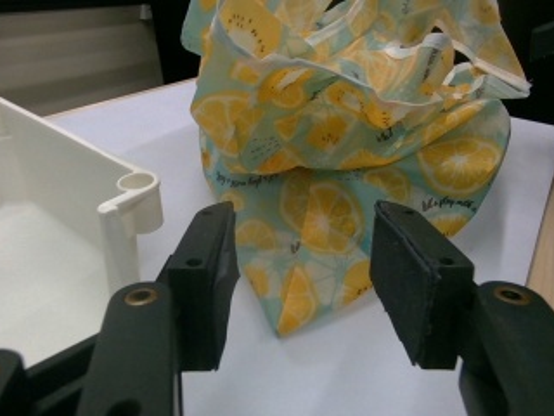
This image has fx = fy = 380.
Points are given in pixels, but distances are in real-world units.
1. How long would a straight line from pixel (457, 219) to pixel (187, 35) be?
7.9 in
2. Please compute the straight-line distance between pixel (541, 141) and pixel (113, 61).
69.8 in
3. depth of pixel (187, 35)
8.4 in
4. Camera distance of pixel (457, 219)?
9.6 in
